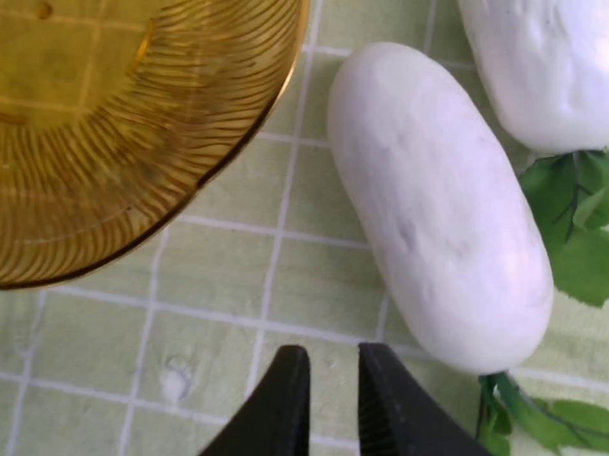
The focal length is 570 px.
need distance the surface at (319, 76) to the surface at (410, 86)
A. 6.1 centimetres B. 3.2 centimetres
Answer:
A
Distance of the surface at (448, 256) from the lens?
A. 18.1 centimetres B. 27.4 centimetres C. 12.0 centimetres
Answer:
A
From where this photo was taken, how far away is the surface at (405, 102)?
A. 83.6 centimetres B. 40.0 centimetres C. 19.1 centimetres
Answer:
C
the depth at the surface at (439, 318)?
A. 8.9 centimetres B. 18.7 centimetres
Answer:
B
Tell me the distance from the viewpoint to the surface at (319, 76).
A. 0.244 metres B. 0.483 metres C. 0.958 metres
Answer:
A
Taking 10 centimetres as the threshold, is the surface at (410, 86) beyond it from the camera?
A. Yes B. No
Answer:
A
